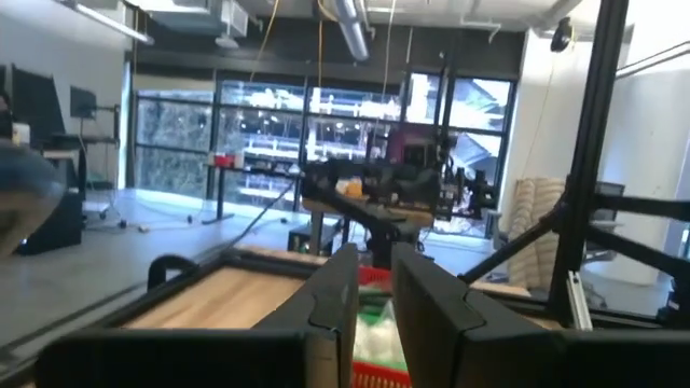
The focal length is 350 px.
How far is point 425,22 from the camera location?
4107 millimetres

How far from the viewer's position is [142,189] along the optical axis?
4869mm

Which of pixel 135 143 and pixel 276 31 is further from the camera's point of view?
pixel 135 143

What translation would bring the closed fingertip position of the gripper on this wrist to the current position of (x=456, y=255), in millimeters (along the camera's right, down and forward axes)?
(1214, 638, 3798)

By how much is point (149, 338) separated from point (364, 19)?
4.560 metres

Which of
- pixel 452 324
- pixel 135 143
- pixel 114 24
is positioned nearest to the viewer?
pixel 452 324

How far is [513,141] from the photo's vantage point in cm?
401.0

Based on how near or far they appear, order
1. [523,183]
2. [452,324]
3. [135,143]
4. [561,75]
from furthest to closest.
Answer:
[135,143], [561,75], [523,183], [452,324]

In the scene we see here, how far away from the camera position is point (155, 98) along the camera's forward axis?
475.8 cm

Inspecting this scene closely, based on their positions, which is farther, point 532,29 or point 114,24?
point 114,24

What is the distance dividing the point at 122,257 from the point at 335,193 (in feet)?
9.563

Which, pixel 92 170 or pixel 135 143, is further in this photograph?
pixel 135 143

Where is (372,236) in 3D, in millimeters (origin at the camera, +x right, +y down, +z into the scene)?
(55, 85, 760)

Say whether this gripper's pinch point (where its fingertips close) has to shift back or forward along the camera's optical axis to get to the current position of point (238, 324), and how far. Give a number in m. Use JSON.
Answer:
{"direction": "forward", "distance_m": 0.443}

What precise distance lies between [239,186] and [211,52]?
1.828 meters

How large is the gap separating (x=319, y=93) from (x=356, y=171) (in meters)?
3.887

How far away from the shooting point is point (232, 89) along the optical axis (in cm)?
462.6

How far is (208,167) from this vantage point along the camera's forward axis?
472.4cm

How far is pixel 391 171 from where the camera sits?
0.647 metres

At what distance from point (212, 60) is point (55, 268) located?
3131 mm

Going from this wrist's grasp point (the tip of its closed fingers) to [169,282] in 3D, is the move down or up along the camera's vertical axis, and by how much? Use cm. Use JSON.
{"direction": "down", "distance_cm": 13.9}

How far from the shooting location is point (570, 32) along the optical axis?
3.578 metres

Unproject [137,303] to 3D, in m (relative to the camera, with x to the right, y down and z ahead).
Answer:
(-0.331, 0.167, 0.546)

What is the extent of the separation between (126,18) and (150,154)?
1.720 m

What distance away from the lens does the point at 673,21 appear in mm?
3184

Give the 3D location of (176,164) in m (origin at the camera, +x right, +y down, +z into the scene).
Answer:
(-2.358, -0.455, 4.796)

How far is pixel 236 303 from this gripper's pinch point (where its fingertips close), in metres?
0.585
